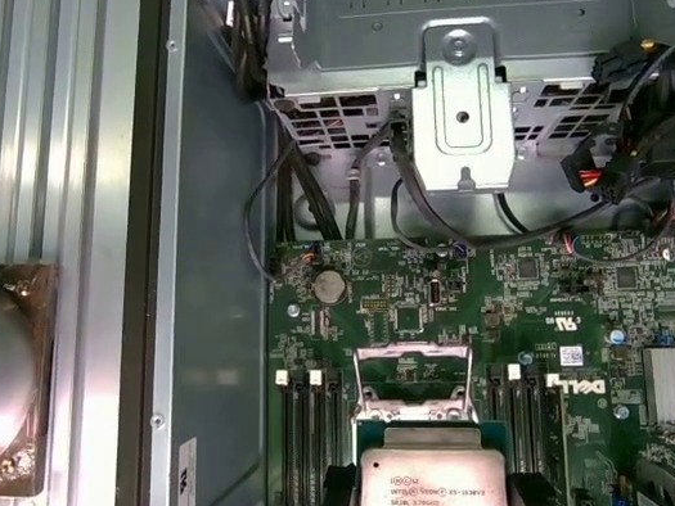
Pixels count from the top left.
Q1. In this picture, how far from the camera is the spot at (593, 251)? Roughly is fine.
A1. ~0.30 m

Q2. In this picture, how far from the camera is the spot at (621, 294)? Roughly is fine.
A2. ~0.30 m

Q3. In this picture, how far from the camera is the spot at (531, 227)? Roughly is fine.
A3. ~0.31 m

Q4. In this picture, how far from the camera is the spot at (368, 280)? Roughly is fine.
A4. ~0.31 m

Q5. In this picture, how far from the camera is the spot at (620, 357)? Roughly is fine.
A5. ~0.30 m

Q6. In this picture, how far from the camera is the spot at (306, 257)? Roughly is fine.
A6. ~0.32 m

